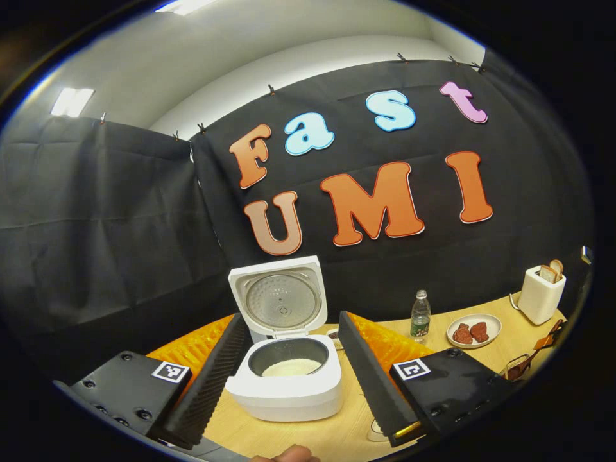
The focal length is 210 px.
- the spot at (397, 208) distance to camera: 27.7 in
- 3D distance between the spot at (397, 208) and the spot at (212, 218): 40.0 in
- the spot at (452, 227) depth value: 24.7 in
